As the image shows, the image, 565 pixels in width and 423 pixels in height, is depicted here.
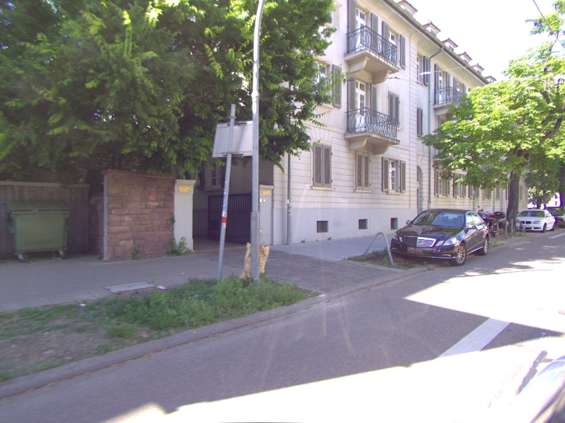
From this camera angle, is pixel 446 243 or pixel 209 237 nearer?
pixel 446 243

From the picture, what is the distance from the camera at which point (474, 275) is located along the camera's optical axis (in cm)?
824

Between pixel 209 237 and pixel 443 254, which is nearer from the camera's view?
pixel 443 254

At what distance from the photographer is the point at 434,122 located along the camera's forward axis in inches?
895

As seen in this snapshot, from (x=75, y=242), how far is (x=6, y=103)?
4.94m

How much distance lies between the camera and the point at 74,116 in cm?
795

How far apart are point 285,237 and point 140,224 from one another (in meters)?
5.37

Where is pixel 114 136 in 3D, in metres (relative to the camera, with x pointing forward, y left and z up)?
(7.44, 3.67, 1.58)

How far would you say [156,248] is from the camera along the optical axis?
29.8 feet

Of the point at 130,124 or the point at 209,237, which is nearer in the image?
the point at 130,124

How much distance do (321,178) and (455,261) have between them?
5965 mm

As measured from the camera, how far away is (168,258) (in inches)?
353

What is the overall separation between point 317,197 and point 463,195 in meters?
17.5

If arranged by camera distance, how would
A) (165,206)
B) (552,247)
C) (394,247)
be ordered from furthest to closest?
(552,247)
(394,247)
(165,206)

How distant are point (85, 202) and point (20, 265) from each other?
8.79 feet

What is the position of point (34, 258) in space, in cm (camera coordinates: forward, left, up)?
(866, 637, -117)

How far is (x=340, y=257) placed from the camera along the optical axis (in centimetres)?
1010

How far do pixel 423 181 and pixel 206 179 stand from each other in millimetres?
13564

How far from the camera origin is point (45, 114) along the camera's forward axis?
7.27 meters

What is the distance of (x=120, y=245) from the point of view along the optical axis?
843cm

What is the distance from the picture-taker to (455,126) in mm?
15315

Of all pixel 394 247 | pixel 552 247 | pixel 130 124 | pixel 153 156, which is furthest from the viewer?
pixel 552 247

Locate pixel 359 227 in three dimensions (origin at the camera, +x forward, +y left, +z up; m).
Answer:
(16.04, -3.44, -0.71)
